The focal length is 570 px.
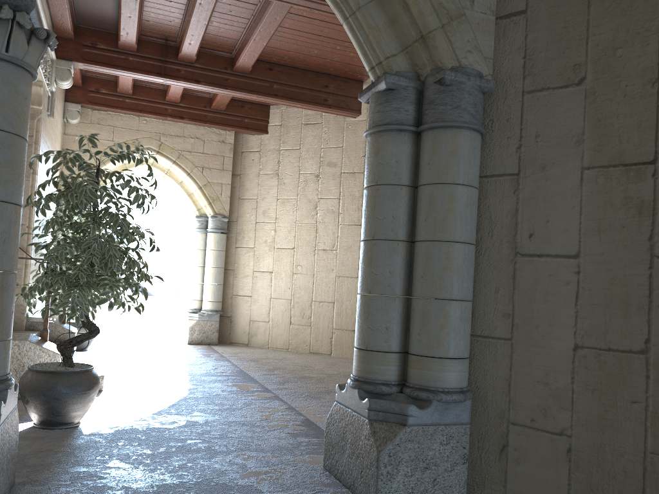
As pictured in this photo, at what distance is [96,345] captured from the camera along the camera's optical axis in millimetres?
6819

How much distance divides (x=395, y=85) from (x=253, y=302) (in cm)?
574

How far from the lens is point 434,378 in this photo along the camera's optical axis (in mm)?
2258

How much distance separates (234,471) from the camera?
2541 mm

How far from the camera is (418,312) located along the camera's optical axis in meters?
2.31

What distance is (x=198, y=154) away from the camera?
7.67m

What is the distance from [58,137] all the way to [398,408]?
19.4ft

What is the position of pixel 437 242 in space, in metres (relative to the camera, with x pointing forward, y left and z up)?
(2.28, -0.43, 0.13)

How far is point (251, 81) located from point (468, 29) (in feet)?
14.2

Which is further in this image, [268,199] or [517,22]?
[268,199]

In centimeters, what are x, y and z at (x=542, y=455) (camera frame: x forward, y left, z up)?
(221, -83, -71)

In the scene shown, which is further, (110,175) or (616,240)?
(110,175)

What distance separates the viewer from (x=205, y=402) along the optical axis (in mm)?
3950

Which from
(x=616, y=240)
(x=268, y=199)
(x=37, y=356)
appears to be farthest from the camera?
(x=268, y=199)

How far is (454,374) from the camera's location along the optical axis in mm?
2266

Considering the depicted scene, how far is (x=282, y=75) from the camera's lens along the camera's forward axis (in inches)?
252

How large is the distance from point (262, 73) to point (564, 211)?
485 cm

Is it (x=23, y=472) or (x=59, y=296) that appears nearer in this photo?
(x=23, y=472)

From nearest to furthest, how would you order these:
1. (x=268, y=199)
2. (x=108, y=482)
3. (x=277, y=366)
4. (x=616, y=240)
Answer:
(x=616, y=240)
(x=108, y=482)
(x=277, y=366)
(x=268, y=199)

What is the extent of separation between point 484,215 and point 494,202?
7 centimetres

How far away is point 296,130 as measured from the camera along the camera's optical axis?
7.70m

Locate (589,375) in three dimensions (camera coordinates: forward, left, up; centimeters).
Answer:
(211, -97, -38)

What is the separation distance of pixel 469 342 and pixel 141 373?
3.54 meters
